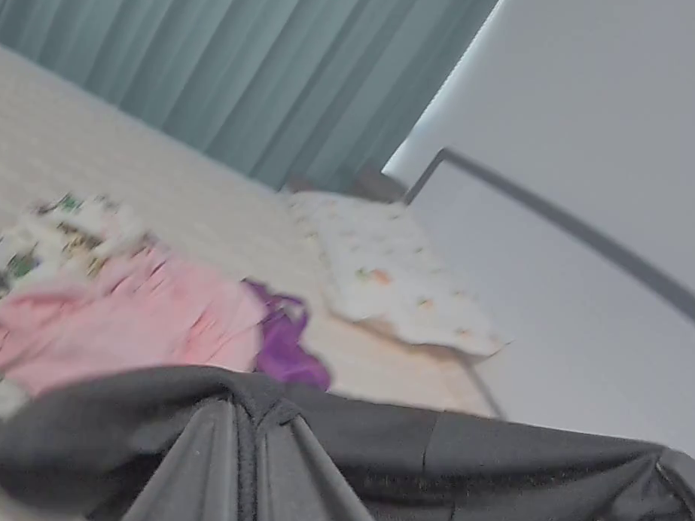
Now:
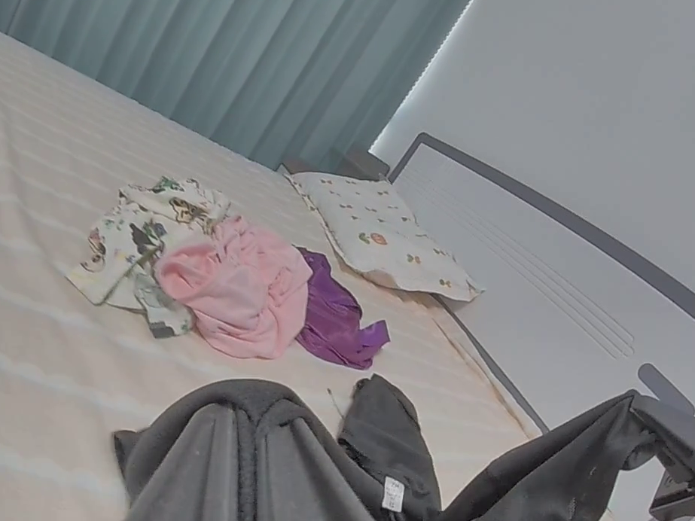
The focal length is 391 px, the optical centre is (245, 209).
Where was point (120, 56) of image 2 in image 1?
[110, 60]
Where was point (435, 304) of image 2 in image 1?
[449, 359]
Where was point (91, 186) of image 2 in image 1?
out of view
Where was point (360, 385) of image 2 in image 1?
hidden
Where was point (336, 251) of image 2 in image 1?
[325, 291]
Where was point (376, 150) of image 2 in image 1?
[391, 167]
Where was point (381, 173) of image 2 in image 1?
[395, 194]
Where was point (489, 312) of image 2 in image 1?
[515, 369]
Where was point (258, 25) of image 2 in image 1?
[260, 26]
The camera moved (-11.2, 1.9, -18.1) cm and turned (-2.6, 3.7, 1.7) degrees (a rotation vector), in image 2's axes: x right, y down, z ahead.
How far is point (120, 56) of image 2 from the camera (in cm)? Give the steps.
Match in image 1: (110, 60)
Lens distortion: too large to triangulate
Depth by eye ≈ 153.5 cm
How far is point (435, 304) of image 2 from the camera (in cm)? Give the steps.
Match in image 1: (449, 359)
Lens distortion: too large to triangulate
Depth by eye ≈ 104.2 cm
